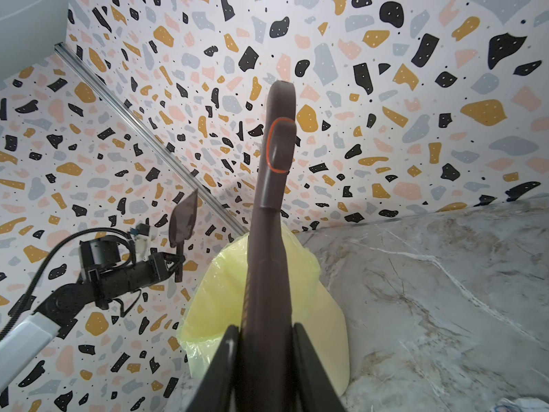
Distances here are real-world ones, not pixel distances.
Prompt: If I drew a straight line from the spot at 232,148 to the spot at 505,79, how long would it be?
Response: Close to 0.612m.

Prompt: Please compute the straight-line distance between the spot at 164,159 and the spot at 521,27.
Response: 0.956m or so.

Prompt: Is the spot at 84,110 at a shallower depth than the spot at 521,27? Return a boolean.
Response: False

